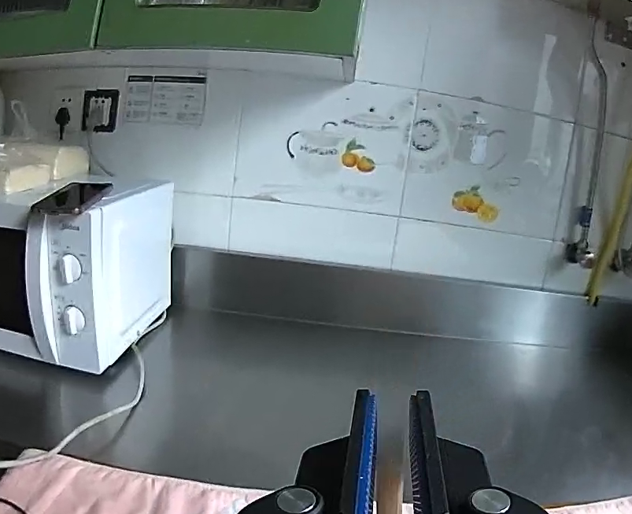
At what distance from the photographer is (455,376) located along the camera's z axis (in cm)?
80.0

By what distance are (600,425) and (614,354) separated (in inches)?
14.52

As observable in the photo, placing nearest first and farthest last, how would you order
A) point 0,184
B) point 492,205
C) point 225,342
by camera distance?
point 0,184
point 225,342
point 492,205

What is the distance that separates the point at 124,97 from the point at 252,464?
2.483 feet

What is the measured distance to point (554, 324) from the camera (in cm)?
95.6

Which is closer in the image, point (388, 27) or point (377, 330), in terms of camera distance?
point (388, 27)

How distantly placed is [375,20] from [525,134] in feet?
1.23

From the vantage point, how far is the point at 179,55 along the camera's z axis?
2.258ft

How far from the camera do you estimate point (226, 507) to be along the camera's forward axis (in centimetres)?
44.1

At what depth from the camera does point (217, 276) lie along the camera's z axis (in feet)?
3.23

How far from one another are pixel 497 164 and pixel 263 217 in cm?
47.5

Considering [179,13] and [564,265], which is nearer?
[179,13]

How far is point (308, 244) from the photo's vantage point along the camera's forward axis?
96.9 centimetres

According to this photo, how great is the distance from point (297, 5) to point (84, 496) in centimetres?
63.4

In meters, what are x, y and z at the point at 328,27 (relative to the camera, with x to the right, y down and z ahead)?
(0.007, -0.289, 0.565)

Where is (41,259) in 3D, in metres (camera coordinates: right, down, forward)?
(-0.386, -0.002, 0.601)

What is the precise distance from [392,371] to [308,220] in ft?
1.11

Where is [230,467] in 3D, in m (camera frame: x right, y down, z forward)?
(-0.106, 0.241, 0.525)

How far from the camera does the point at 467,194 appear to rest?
923 millimetres

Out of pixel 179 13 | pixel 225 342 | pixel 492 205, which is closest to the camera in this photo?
pixel 179 13

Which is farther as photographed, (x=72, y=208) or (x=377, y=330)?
(x=377, y=330)

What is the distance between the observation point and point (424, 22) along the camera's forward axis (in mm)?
847

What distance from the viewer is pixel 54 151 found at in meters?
0.79
